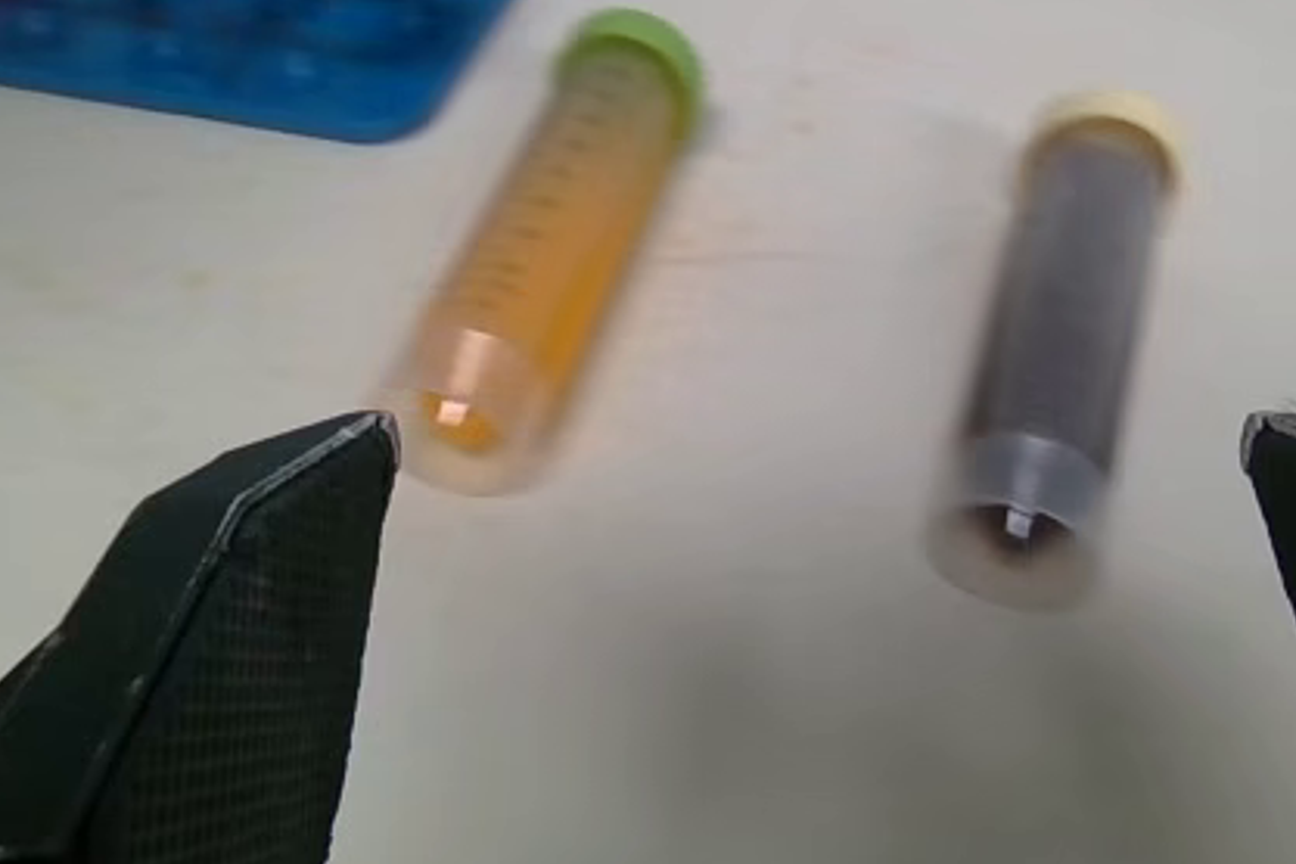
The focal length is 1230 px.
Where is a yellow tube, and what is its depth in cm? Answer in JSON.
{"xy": [501, 343], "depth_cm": 21.4}
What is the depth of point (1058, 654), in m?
0.19
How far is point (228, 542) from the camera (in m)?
0.07
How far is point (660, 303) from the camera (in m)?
0.25
